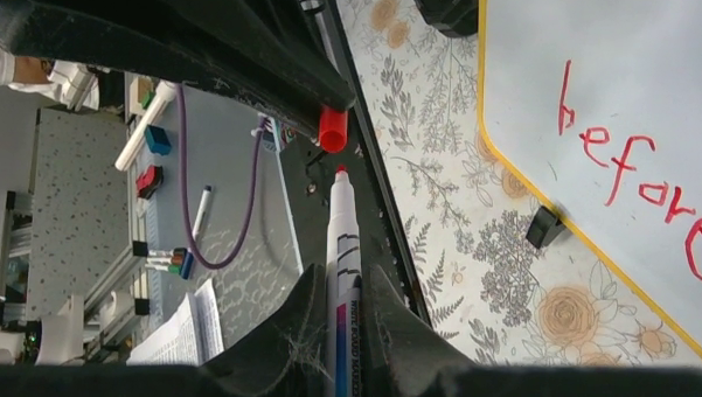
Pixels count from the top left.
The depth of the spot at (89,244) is 86.8 inches.
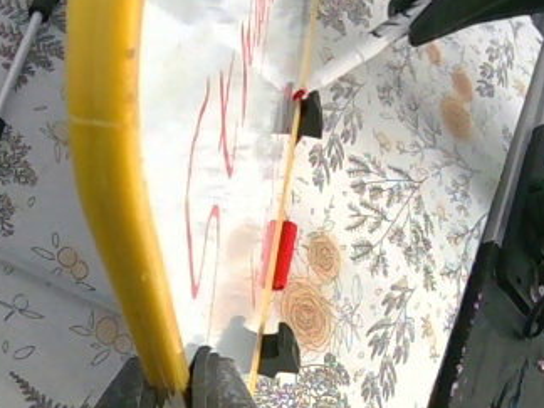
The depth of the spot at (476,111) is 24.4 inches.
